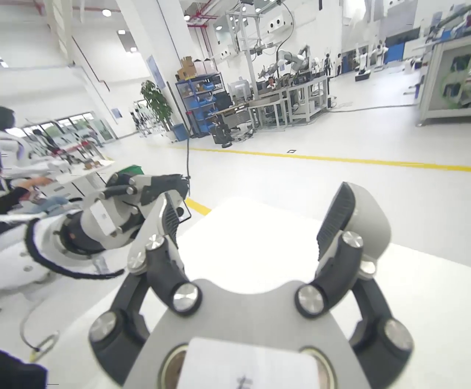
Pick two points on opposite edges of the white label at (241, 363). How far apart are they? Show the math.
True size ≈ 3.5 cm
Endpoints: (183, 363), (317, 363)
Size in pixels = 317 − 183 = 134 px
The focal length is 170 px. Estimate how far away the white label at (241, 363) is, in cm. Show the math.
Distance = focal length × true size ÷ size in pixels = 170 × 3.5 ÷ 134 = 4.4 cm
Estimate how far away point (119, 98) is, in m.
5.645
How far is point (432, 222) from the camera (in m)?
1.101
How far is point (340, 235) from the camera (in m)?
0.074
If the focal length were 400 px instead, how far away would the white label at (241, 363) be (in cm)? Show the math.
Distance = focal length × true size ÷ size in pixels = 400 × 3.5 ÷ 134 = 10.4 cm
